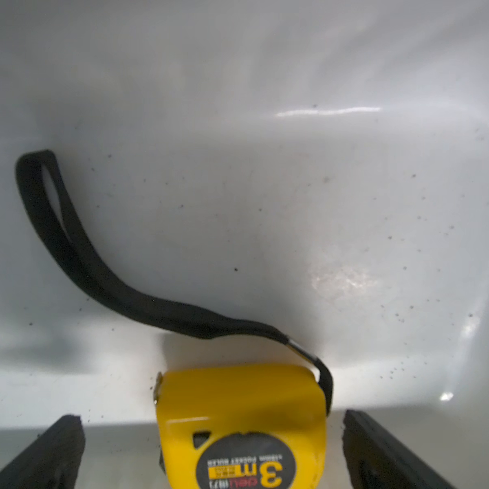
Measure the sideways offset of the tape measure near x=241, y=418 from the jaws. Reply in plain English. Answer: Probably 1.0 cm to the right.
